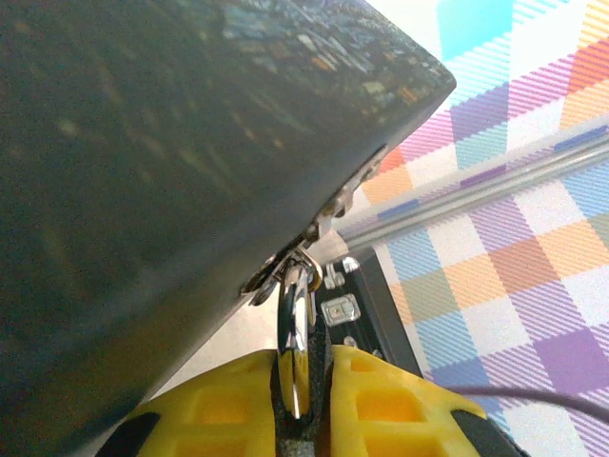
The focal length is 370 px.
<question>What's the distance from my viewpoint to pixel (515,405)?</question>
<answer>Maybe 601mm.</answer>
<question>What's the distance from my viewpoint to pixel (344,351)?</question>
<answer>Maybe 86mm.</answer>
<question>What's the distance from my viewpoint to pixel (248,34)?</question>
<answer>Maybe 78mm.</answer>
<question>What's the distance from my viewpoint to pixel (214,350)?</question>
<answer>Maybe 234mm.</answer>
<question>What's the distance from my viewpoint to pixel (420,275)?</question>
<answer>Maybe 751mm.</answer>
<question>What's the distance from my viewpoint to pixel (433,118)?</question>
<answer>Maybe 573mm.</answer>
